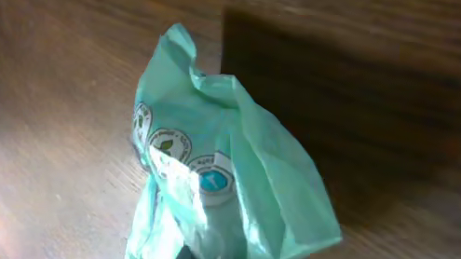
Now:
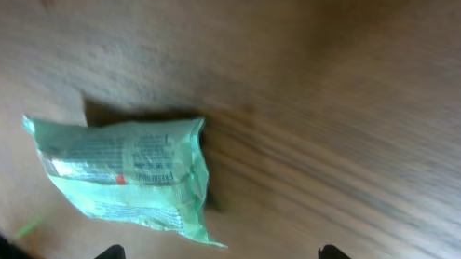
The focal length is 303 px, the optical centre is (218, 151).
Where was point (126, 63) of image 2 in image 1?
out of view
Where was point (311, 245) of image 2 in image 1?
out of view
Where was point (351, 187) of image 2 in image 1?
out of view
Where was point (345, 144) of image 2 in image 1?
out of view
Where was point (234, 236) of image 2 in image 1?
out of view
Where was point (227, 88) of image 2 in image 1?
out of view
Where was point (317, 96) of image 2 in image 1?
out of view
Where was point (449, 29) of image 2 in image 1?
out of view
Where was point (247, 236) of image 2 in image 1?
out of view
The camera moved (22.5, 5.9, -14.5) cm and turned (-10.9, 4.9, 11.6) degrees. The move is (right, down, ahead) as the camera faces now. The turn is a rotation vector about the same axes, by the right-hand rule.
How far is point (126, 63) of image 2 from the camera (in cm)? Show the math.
In image 1: out of view, so can't triangulate
Depth ~ 16.5 cm
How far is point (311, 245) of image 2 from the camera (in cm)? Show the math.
In image 1: out of view, so can't triangulate
Depth ~ 16.6 cm
